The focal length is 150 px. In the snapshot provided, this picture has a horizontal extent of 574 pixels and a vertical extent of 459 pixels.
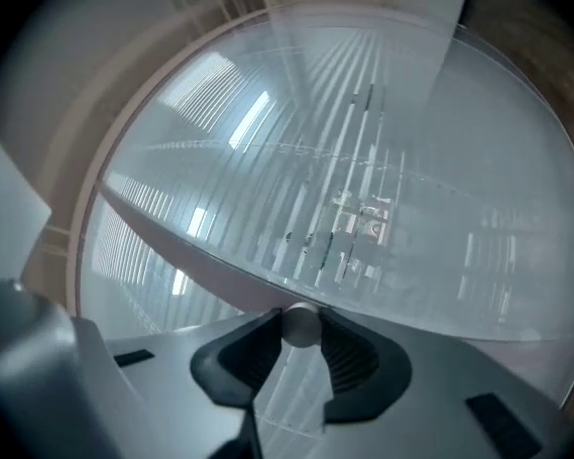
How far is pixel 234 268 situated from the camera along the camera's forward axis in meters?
0.13

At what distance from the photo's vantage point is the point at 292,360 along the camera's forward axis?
12.6 centimetres

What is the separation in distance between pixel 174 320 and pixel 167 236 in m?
0.13

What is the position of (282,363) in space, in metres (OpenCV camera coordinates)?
(-0.007, 0.141, 0.128)

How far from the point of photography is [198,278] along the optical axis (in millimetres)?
139

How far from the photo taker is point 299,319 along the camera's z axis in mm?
105

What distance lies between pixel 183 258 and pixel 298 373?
174 millimetres

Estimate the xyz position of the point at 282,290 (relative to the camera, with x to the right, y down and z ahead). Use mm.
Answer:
(-4, 47, 114)

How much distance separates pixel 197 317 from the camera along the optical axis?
17.0cm

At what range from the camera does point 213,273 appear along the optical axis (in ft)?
0.44

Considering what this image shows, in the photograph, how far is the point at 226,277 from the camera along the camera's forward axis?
130 millimetres

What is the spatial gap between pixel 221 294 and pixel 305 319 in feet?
0.26

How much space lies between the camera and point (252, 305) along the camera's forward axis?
0.12 meters

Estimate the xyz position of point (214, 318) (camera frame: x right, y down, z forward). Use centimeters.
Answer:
(-9.0, 10.7, 16.2)

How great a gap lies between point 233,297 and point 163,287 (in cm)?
15.8

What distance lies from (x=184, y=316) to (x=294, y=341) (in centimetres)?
17.0

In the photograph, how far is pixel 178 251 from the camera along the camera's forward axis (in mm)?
154
